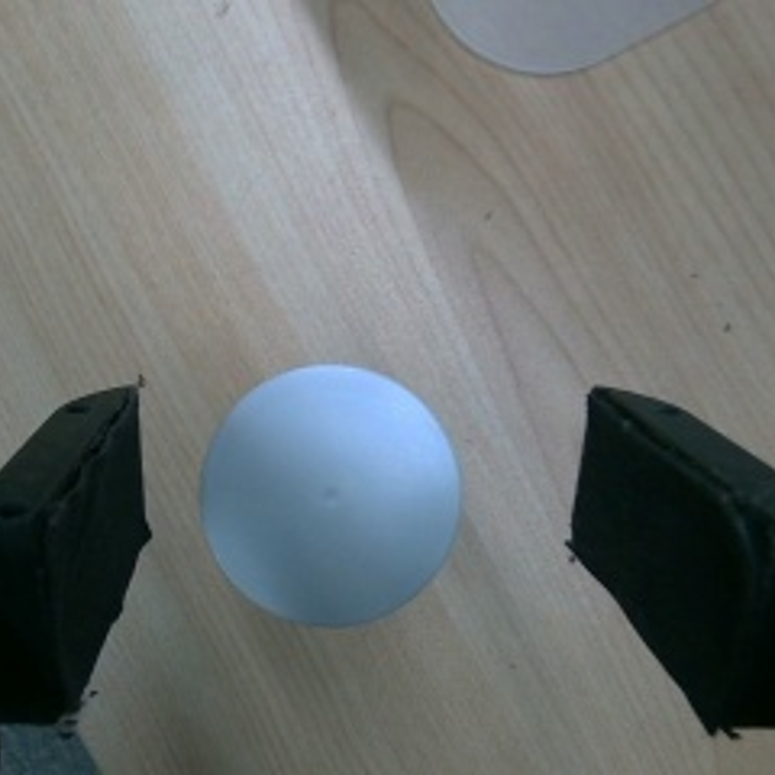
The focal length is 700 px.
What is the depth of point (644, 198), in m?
0.163
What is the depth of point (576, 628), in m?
0.159
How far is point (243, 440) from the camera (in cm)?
10.7
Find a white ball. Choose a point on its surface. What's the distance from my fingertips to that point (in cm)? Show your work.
Where the fingertips would meet: pixel (354, 427), depth ≈ 11.2 cm
White ball: pixel (330, 482), depth ≈ 10.6 cm
Forward = object depth - fingertip depth = 10.6 - 11.2 = -0.6 cm
Right of the fingertips ≈ -0.4 cm
Down from the fingertips ≈ 0.8 cm
Distance = sqrt(forward^2 + right^2 + down^2) = sqrt((-0.6)^2 + (-0.4)^2 + 0.8^2) = 1.1 cm
